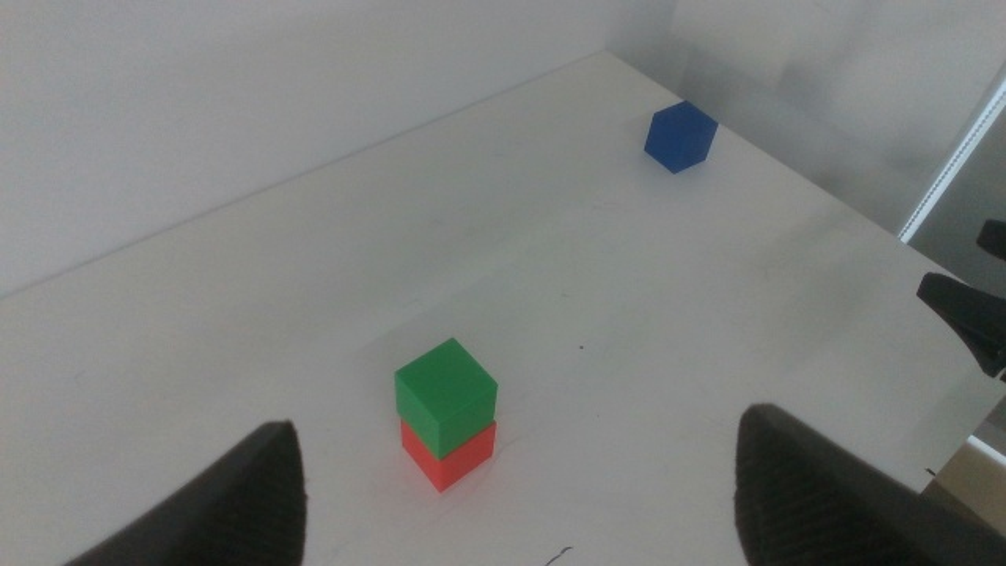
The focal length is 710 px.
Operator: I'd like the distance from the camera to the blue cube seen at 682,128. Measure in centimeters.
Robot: 80
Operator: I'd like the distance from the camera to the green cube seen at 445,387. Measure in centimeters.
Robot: 47
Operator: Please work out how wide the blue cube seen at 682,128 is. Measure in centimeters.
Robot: 8
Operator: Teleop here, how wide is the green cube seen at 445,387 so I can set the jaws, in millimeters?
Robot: 66
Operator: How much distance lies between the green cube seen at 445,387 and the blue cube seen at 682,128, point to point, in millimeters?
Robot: 473
